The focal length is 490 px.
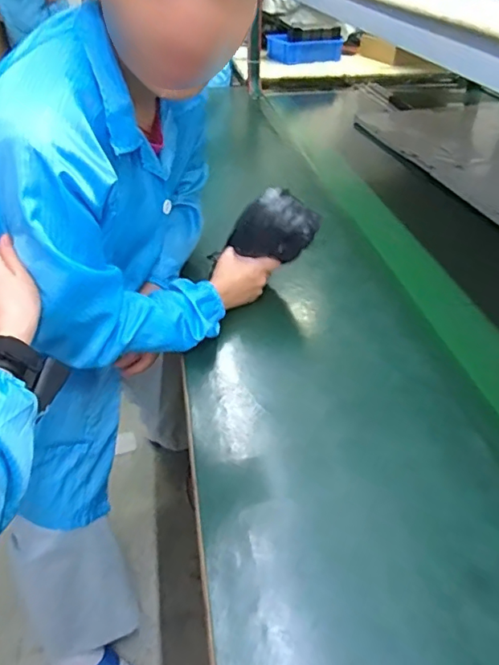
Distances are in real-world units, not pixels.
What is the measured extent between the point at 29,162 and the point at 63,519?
588 mm

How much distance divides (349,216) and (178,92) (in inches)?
24.17

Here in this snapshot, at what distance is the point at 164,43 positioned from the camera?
0.469m

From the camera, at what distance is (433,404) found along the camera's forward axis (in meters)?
0.660

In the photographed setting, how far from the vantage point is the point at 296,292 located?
868 mm

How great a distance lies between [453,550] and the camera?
504 millimetres

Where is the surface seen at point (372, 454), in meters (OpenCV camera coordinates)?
(0.147, 0.145, 0.591)

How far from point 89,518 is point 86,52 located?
0.702 meters

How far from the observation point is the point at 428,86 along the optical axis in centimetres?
209.6

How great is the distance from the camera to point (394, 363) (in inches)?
29.37

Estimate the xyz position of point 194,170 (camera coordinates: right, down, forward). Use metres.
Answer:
(-0.096, -0.282, 0.848)

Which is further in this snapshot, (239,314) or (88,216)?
(239,314)

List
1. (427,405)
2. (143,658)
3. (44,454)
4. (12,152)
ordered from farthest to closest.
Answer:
(143,658) > (44,454) > (427,405) > (12,152)

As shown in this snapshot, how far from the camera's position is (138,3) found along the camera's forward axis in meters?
0.441

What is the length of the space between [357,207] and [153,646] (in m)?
1.066

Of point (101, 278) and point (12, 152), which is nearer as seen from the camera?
point (12, 152)

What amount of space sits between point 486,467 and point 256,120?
182.6cm

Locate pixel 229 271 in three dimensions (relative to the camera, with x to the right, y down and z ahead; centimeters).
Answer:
(-3.1, -9.6, 77.2)

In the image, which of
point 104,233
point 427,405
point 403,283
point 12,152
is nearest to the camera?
point 12,152

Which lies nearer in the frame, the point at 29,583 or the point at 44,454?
the point at 44,454

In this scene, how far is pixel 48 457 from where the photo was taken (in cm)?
79.9

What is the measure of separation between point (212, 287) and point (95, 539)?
19.29 inches

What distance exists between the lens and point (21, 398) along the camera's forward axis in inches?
17.80
